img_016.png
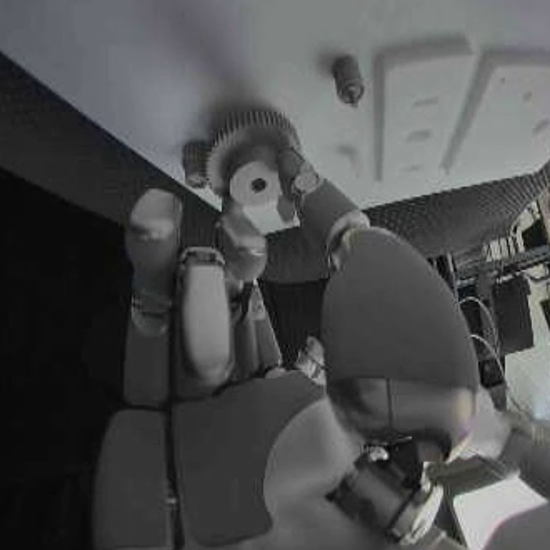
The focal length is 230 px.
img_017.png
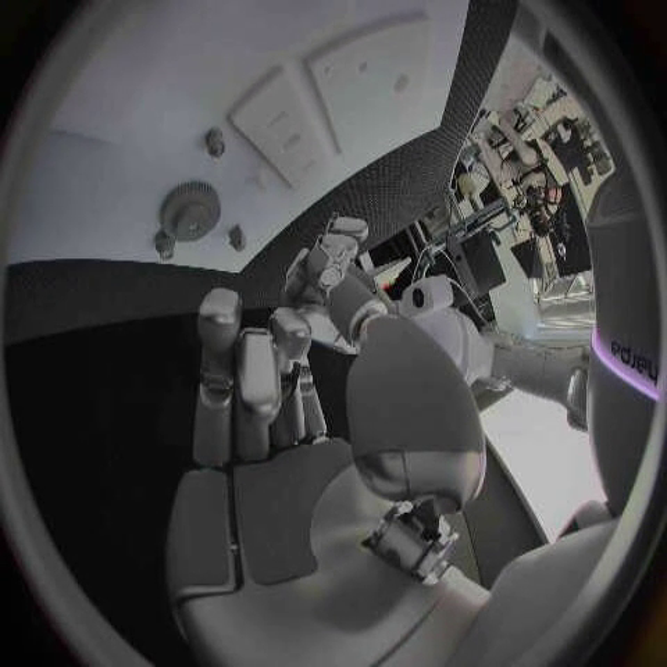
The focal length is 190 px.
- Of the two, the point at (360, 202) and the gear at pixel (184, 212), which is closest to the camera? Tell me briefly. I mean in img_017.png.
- The gear at pixel (184, 212), by the look of it.
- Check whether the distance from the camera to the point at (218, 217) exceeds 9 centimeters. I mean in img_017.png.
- Yes.
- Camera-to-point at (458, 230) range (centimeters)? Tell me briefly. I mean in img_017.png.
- About 94.1 centimeters from the camera.
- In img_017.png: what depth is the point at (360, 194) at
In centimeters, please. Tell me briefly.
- About 29.5 centimeters.
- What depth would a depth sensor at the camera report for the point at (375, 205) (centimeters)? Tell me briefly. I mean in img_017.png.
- About 35.2 centimeters.
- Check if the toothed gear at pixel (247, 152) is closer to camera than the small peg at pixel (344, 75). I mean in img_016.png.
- No.
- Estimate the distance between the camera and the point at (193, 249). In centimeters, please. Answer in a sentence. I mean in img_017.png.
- The point at (193, 249) sits about 19.2 centimeters away.
